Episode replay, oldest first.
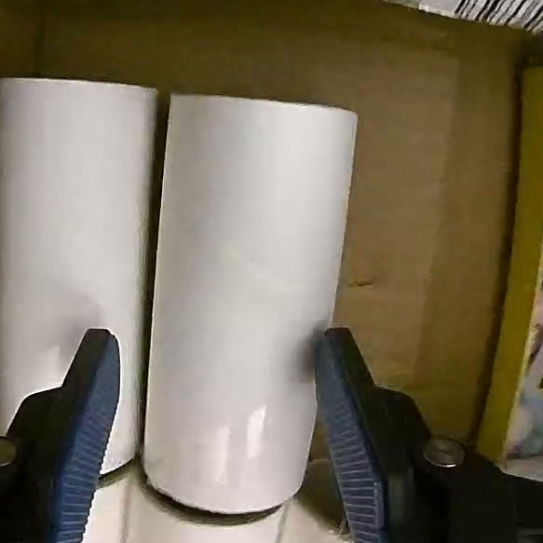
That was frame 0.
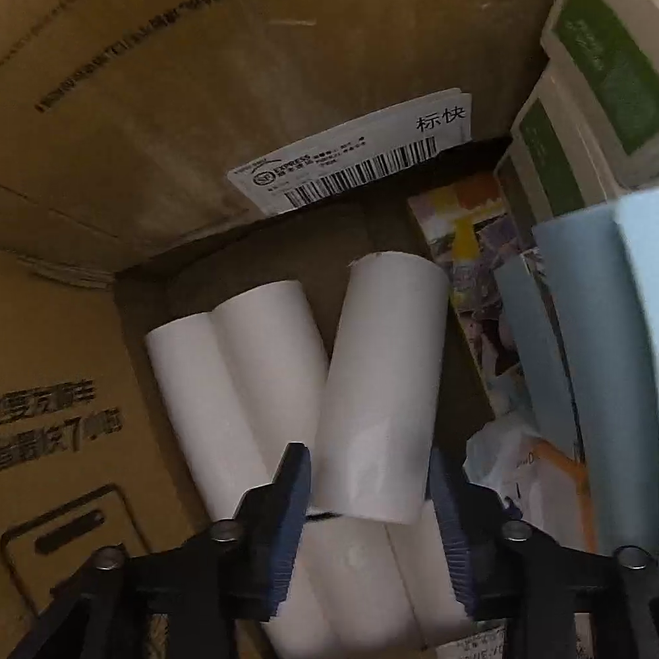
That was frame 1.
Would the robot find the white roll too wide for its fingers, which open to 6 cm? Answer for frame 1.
No
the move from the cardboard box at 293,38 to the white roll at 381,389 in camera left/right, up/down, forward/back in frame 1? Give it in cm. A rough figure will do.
Right 2 cm / down 8 cm / forward 8 cm
